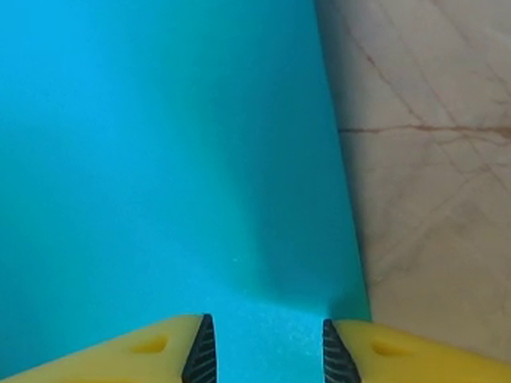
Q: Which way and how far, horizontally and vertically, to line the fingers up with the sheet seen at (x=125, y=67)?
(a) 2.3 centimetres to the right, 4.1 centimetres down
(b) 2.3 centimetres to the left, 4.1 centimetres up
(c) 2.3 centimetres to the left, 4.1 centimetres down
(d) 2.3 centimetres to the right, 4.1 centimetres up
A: (b)
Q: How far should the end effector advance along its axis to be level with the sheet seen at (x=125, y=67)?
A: 1.6 centimetres
